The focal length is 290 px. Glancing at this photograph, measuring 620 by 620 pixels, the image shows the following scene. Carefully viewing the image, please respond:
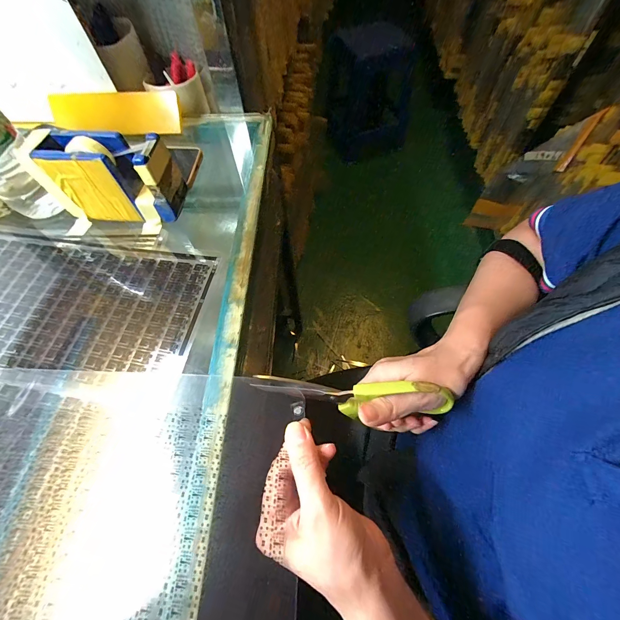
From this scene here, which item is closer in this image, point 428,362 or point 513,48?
point 428,362

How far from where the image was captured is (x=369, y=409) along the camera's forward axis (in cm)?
22.0

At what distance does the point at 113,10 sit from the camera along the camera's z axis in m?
0.428

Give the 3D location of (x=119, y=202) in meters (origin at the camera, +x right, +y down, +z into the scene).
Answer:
(-0.209, -0.118, 0.320)

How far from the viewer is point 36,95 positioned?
419 mm

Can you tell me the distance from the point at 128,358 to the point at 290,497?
0.184m

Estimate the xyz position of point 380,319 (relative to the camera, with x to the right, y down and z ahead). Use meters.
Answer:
(0.280, 0.037, 1.162)

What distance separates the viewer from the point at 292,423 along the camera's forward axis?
0.732 feet

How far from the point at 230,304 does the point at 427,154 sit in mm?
1433

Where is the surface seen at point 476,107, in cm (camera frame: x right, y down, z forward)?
(79.7, -96.9, 139.2)

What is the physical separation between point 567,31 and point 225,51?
3.493ft

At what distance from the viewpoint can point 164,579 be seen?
0.189 m

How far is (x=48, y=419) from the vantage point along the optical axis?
0.786 ft

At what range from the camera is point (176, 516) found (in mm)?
204

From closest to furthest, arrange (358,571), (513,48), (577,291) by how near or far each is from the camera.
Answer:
(358,571)
(577,291)
(513,48)

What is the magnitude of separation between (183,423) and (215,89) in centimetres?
52.7

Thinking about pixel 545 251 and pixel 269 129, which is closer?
pixel 545 251

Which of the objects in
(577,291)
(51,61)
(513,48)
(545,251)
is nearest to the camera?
(577,291)

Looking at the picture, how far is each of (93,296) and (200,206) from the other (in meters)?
0.338

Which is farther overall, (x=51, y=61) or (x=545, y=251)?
(x=51, y=61)

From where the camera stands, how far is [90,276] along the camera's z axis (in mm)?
310

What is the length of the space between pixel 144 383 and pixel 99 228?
21.5 cm

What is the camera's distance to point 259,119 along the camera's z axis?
1.462ft
